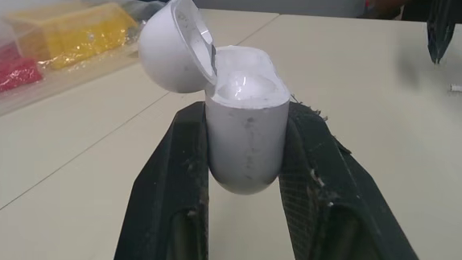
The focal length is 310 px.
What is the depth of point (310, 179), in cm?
6.2
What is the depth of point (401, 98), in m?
0.314
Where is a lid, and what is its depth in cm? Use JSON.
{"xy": [176, 49], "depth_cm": 7.1}
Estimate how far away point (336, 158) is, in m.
0.065
